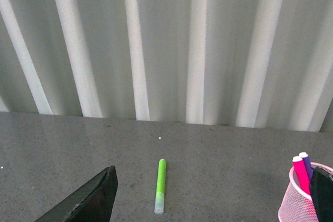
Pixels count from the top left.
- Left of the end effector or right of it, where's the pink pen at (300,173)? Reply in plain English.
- Right for the pink pen at (300,173).
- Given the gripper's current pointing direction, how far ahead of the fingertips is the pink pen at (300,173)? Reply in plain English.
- Around 0.206 m to go.
